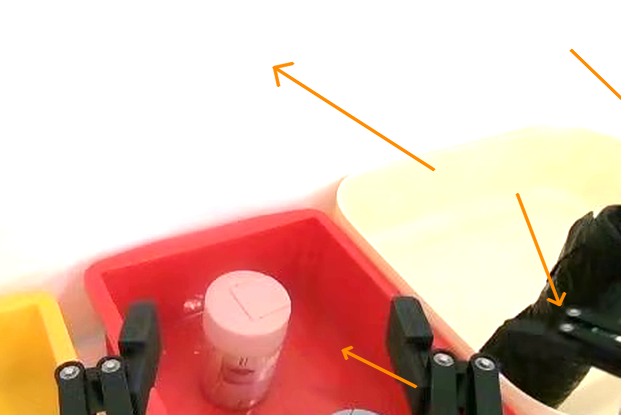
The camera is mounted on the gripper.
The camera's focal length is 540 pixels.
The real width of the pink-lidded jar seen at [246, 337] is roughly 4.6 cm.
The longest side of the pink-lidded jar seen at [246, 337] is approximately 9.0 cm.
